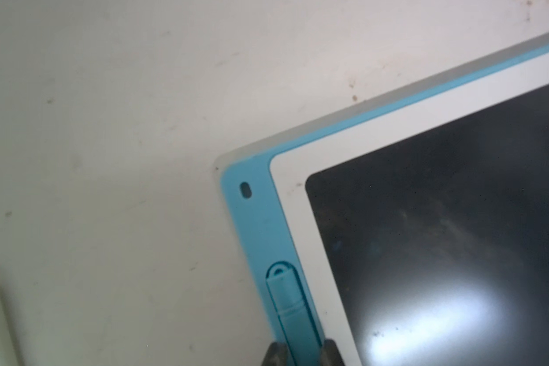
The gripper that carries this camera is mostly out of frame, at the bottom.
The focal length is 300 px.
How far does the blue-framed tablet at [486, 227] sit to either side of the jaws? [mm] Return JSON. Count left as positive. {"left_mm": -58}
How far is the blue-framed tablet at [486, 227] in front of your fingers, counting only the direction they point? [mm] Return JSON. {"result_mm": 17}
